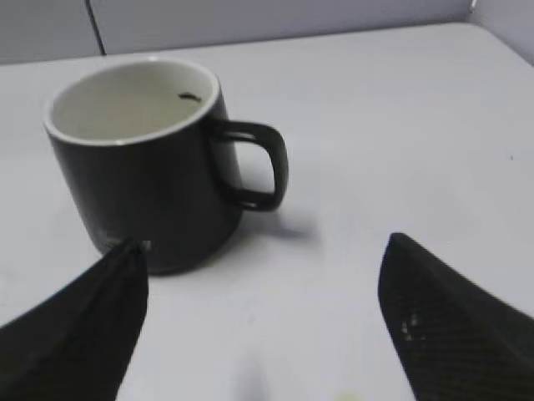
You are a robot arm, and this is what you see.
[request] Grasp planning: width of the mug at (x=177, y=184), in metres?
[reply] Approximately 0.092 m
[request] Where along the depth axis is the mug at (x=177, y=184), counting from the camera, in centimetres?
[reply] Approximately 18.1 cm
